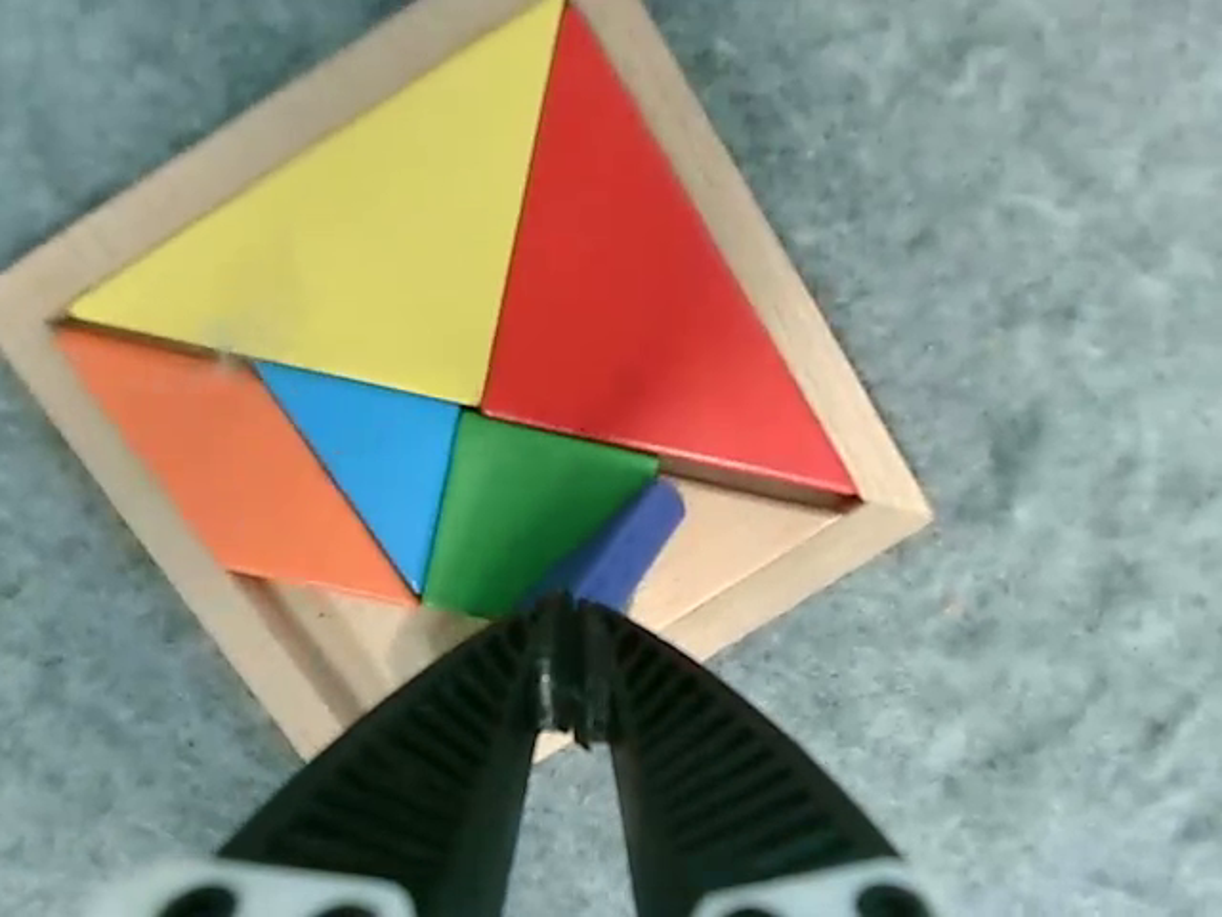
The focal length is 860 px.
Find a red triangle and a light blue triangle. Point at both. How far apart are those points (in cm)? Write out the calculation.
Red triangle: at (634, 344), depth ~ 14.6 cm
Light blue triangle: at (384, 440), depth ~ 14.6 cm
Offset across the image ~ 4.6 cm
Depth offset = 14.6 - 14.6 = 0.0 cm
Total distance = sqrt(offset across the image**2 + depth offset**2) = sqrt(4.6**2 + 0.0**2) = 4.6 cm
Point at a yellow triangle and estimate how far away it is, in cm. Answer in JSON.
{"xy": [358, 266], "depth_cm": 14.2}
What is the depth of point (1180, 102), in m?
0.16
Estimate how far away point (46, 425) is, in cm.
15.2
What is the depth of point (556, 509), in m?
0.15
